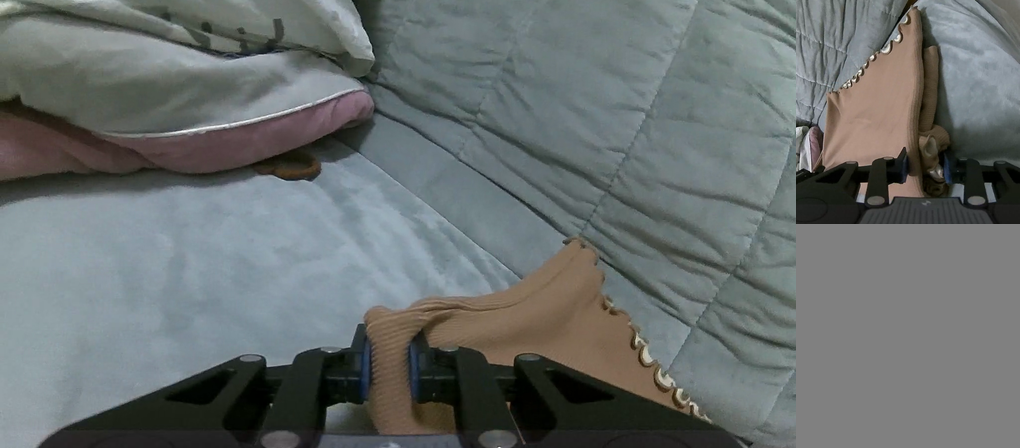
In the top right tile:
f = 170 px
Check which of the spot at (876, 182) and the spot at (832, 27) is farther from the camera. the spot at (832, 27)
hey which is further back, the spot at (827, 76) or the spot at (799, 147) the spot at (799, 147)
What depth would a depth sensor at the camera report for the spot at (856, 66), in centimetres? 33.3 cm
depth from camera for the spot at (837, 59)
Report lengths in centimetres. 34.3 cm
